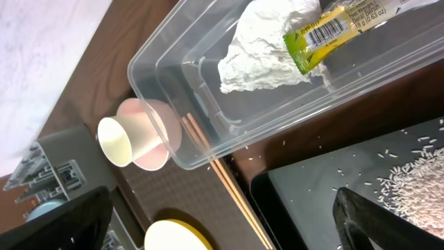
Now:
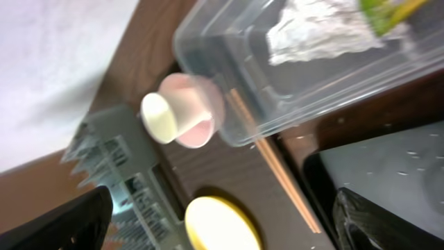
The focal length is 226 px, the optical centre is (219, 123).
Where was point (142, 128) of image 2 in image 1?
[100, 151]
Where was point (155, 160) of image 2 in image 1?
[113, 184]
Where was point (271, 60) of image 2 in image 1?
[221, 88]
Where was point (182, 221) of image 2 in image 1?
[141, 247]
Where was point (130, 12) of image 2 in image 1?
[90, 35]
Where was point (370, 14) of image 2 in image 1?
[295, 56]
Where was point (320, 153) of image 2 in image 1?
[268, 172]
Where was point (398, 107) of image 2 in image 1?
[326, 131]
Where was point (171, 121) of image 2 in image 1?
[127, 145]
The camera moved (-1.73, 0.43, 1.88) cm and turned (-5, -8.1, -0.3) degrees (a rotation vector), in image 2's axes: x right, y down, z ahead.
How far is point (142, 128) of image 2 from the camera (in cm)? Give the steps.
Same point in image 1: (100, 151)
Lens distortion: small
With the camera's turn undone = (100, 151) rotated by (5, 8.1, 0.3) degrees = (139, 130)
Shift in x = 139 − 142 = -3 px, too small to triangulate
Depth by eye ≈ 55.1 cm
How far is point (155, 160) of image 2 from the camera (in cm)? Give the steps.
Same point in image 1: (113, 184)
Lens distortion: small
With the camera's turn undone = (113, 184) rotated by (5, 8.1, 0.3) degrees = (151, 160)
Shift in x = 151 − 155 = -4 px, too small to triangulate
Depth by eye ≈ 54.5 cm
